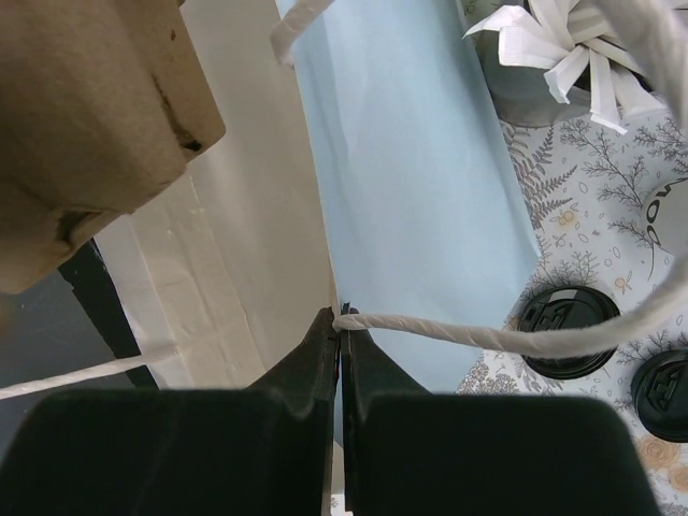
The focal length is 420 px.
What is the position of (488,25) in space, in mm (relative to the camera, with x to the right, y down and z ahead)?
(61, -101, 178)

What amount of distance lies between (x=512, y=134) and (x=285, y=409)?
381 mm

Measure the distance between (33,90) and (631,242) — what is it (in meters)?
0.429

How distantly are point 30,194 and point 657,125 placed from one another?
0.430 meters

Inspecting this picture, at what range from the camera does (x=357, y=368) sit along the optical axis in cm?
9.1

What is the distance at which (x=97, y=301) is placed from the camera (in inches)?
18.35

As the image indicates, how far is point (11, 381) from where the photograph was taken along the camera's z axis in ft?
1.682

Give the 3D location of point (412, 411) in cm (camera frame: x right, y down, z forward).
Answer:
(0.5, 1.2, 3.3)

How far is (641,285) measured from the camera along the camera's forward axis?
0.378 metres

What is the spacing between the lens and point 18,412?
51.3 cm

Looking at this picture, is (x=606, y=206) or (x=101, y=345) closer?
(x=606, y=206)

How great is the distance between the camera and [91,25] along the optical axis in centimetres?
7.8

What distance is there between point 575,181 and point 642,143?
5.9 centimetres

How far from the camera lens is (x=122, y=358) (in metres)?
0.476

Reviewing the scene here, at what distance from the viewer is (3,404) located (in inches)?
20.17

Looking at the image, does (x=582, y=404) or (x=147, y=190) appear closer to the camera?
(x=582, y=404)

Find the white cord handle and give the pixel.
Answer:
(484, 335)
